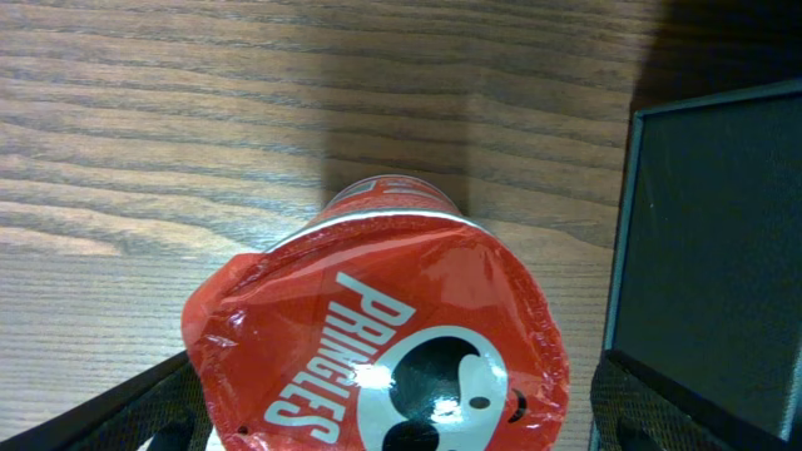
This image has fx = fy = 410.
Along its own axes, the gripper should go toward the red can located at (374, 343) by 0.005 m to the left and 0.020 m up.
